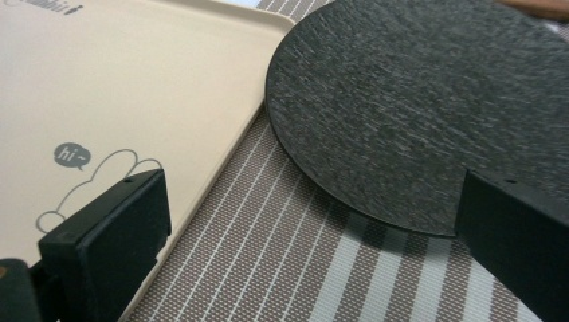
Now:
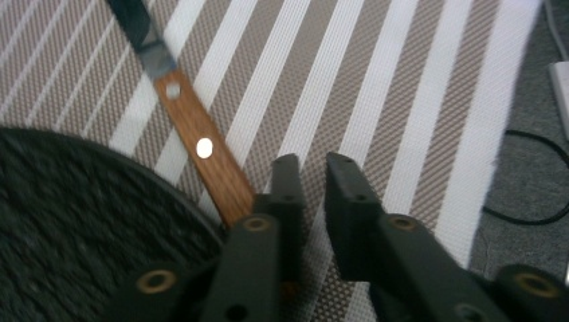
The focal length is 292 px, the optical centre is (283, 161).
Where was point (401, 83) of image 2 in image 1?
out of view
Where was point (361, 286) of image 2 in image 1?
out of view
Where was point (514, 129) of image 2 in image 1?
out of view
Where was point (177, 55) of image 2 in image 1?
out of view
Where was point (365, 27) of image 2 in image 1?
out of view
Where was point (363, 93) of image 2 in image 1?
out of view
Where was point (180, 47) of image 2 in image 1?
out of view
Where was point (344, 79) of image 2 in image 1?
out of view
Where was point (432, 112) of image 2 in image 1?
out of view
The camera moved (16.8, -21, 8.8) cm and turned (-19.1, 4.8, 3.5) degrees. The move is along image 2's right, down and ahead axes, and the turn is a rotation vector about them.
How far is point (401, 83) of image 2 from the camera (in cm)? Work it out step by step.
Match in image 1: out of view, so can't triangulate
Depth by eye ≈ 12.3 cm
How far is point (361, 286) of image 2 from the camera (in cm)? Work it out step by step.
Match in image 1: out of view, so can't triangulate
Depth by eye ≈ 10.9 cm
